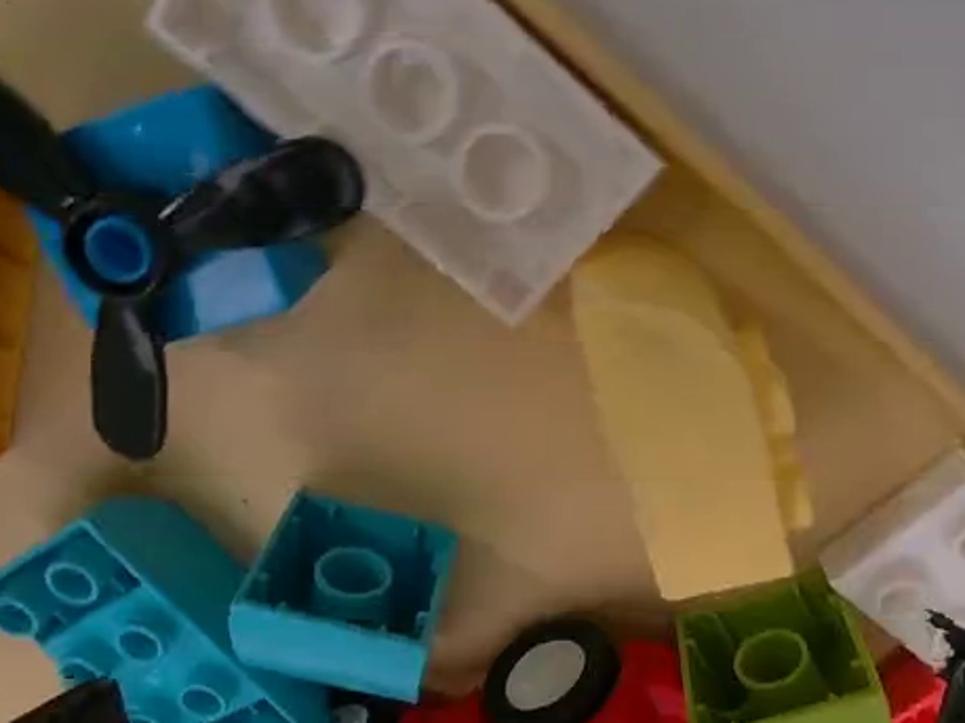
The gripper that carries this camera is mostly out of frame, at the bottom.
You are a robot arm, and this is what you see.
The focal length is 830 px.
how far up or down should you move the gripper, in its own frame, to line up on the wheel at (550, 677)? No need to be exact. Down: 4 cm.
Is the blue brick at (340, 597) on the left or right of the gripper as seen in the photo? Left.
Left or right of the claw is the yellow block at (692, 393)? Right.
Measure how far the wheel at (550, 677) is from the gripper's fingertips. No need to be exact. 6 cm.
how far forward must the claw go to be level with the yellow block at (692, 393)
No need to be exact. 3 cm.
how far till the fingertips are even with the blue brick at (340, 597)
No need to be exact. 4 cm.
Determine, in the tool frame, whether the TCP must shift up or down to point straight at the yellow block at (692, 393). Up.
